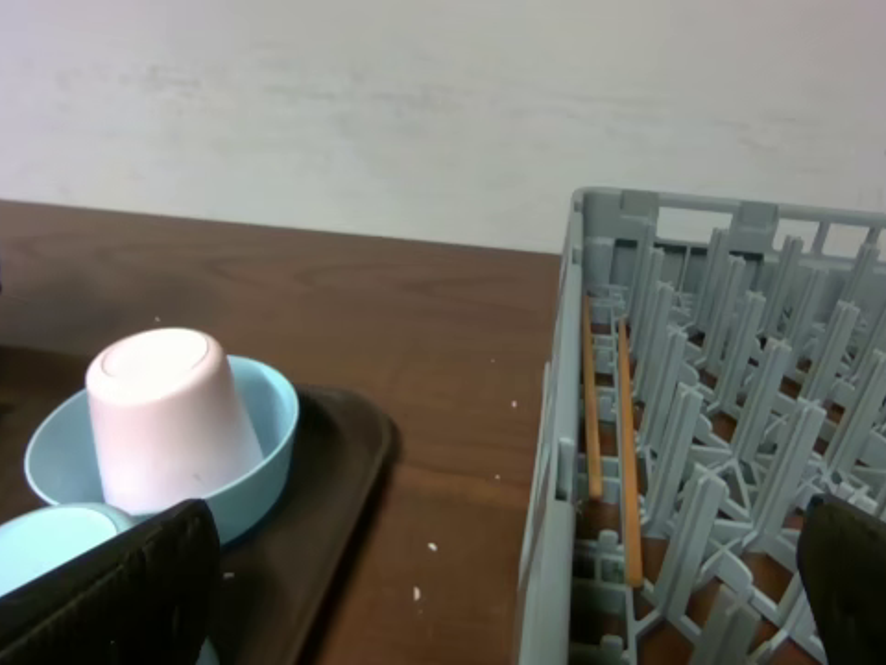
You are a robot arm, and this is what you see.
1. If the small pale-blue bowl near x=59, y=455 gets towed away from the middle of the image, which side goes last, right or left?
right
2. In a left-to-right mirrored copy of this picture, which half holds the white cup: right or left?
right
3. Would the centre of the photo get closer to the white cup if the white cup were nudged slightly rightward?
yes
